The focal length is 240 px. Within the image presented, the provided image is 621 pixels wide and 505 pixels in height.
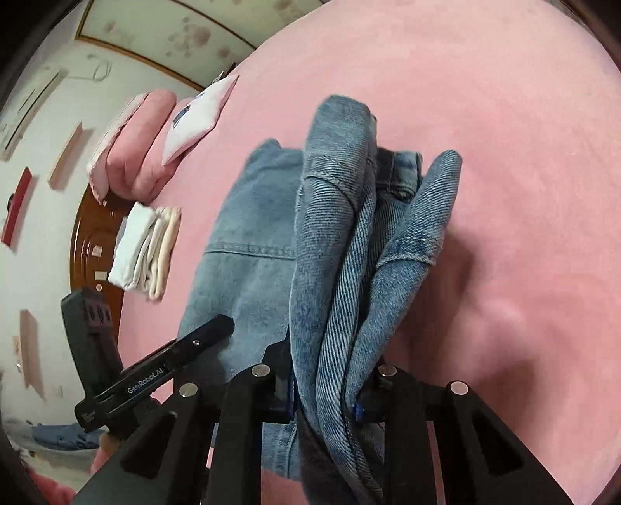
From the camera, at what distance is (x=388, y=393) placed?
77 millimetres

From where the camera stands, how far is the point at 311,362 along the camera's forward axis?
0.082 metres

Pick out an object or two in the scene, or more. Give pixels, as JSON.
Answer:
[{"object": "white pillow", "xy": [198, 116]}]

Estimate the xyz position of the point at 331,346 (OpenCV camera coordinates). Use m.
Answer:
(0.008, 0.030, 0.082)

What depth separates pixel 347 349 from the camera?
81 millimetres

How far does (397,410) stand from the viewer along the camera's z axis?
2.46 inches

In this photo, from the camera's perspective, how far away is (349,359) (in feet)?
0.265

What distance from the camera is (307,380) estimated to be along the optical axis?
0.080 m

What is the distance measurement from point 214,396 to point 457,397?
0.294 feet

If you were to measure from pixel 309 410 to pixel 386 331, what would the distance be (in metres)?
0.041

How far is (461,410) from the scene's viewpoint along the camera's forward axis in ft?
0.189

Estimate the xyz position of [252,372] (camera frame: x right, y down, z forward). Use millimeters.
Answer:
(-22, 43, 85)

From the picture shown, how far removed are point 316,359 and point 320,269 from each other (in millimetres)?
33

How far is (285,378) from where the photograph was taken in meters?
0.085

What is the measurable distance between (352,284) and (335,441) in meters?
0.061
